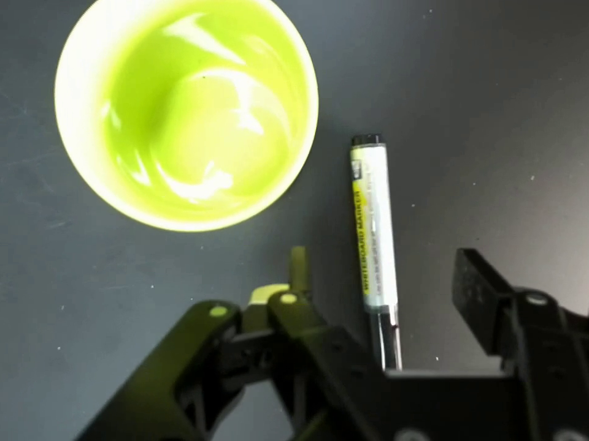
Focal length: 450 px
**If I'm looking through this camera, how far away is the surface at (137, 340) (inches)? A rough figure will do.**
about 10 in

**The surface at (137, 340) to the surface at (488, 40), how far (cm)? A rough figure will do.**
about 26 cm

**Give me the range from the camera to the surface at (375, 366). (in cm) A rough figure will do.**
about 9 cm

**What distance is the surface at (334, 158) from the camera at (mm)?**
about 247 mm

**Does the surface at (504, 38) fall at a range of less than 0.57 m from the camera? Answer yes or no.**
yes

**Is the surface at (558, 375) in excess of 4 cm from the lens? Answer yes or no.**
yes

